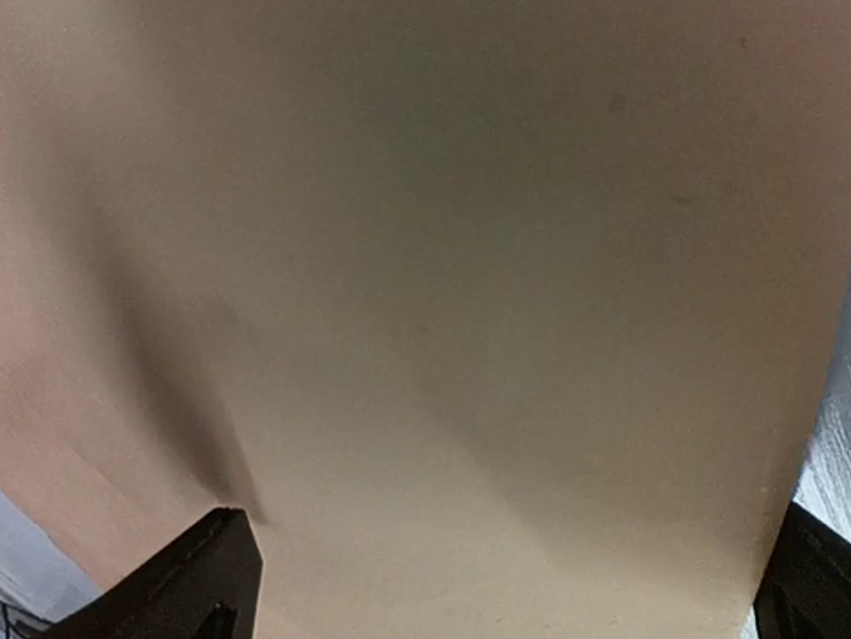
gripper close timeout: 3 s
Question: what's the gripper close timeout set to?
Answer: 3 s

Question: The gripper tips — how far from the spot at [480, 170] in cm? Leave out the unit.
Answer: 6.5

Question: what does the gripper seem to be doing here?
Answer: reaching for or handling a tan, smooth-surfaced item

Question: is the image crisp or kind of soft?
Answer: soft and a bit blurry

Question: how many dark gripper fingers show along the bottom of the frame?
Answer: two

